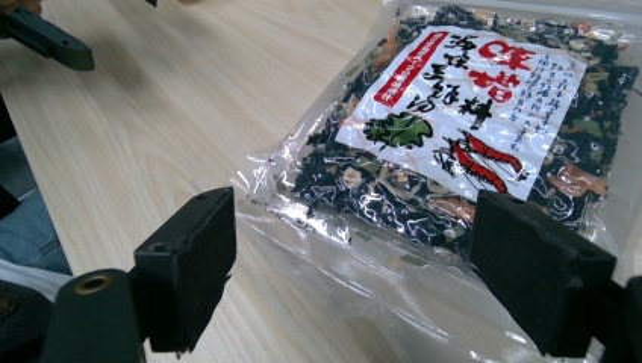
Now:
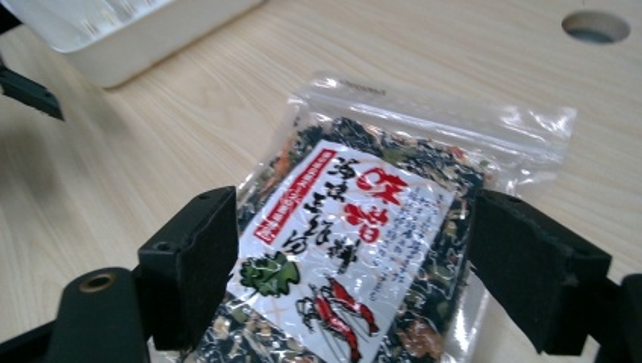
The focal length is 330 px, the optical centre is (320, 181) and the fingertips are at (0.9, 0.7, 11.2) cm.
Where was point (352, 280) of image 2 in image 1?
[488, 134]
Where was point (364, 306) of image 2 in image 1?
[507, 155]
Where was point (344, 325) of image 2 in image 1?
[488, 171]
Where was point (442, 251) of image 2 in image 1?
[586, 108]
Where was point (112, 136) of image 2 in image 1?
[197, 39]
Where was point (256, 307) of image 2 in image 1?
[389, 157]
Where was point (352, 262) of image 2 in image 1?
[487, 117]
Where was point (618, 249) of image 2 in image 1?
out of view
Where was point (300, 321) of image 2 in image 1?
[439, 168]
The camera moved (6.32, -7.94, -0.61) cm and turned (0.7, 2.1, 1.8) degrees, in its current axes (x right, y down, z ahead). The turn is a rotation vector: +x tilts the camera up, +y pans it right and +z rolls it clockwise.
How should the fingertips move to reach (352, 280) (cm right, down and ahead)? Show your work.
Same point in image 1: (488, 134)
Lens distortion: small
Corrected for the turn = (488, 134) rotated by (-0.7, -2.1, -1.8) degrees = (471, 134)
Disparity in y = 134 - 280 = -146 px
Pixels from centre = 134 - 181 = -47 px
Depth = (focal length · move down - pixels from centre · move ahead) / disparity = (330 · (-7.94) - (-47) · (-0.61)) / (-146) = (-2620.2 - 28.67) / (-146) = -2648.87 / (-146) = 18.1 cm
Right of the camera = (x - centre x) · depth / focal length = (352 - 320) · 18.1 / 330 = 1.8 cm
Down from the camera = (y - centre y) · depth / focal length = (280 - 181) · 18.1 / 330 = 5.4 cm
From the fingertips = (right, down, depth) - fingertips = (1.8, 5.4, 18.1) - (0.9, 0.7, 11.2) = (0.9, 4.7, 6.9) cm
Between the fingers? no
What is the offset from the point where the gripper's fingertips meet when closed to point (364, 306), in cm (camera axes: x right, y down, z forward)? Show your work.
Same point in image 1: (507, 155)
Lens distortion: small
Corrected for the turn = (507, 155) rotated by (-0.7, -2.1, -1.8) degrees = (490, 154)
Disparity in y = 154 - 306 = -152 px
Pixels from centre = 154 - 181 = -27 px
Depth = (focal length · move down - pixels from centre · move ahead) / disparity = (330 · (-7.94) - (-27) · (-0.61)) / (-152) = (-2620.2 - 16.47) / (-152) = -2636.67 / (-152) = 17.3 cm
Right of the camera = (x - centre x) · depth / focal length = (364 - 320) · 17.3 / 330 = 2.3 cm
Down from the camera = (y - centre y) · depth / focal length = (306 - 181) · 17.3 / 330 = 6.6 cm
From the fingertips = (right, down, depth) - fingertips = (2.3, 6.6, 17.3) - (0.9, 0.7, 11.2) = (1.4, 5.9, 6.1) cm
Between the fingers? no
